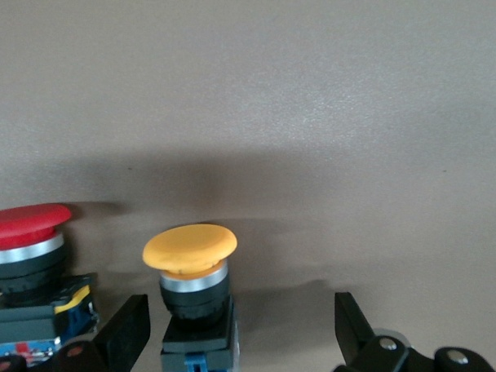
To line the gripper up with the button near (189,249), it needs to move 2.0 cm to the left.
